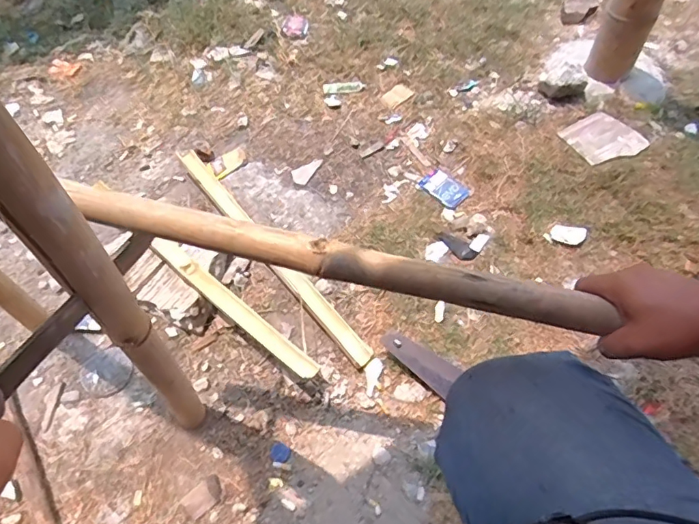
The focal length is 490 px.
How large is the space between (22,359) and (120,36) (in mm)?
1322

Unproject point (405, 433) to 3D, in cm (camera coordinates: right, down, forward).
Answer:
(9.3, 28.7, 82.2)

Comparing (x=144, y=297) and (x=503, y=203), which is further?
(x=503, y=203)

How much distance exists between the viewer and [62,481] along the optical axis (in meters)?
0.808

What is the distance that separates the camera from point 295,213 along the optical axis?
109.4 cm

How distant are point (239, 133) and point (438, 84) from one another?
0.547 meters

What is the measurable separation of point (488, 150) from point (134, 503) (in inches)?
40.58

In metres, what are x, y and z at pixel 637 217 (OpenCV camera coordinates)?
(0.618, -0.094, 1.054)

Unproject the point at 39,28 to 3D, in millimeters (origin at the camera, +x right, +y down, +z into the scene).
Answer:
(-903, -679, 1432)

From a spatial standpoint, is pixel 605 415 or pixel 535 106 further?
pixel 535 106

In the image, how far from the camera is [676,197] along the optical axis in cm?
107.6

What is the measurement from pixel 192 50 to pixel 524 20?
93.8cm

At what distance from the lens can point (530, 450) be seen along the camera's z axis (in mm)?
457

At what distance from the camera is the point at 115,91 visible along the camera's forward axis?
1.347 meters

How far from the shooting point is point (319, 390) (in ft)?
2.925

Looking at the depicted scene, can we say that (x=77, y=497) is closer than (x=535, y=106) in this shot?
Yes

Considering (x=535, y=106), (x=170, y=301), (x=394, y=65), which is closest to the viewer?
(x=170, y=301)

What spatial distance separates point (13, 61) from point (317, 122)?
88.1 centimetres

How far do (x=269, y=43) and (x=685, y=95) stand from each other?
109.1 cm

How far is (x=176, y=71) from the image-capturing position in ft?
4.434

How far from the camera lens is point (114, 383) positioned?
0.899 meters

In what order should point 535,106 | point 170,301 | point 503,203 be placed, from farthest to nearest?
point 535,106 → point 503,203 → point 170,301

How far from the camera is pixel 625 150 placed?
115.4 centimetres
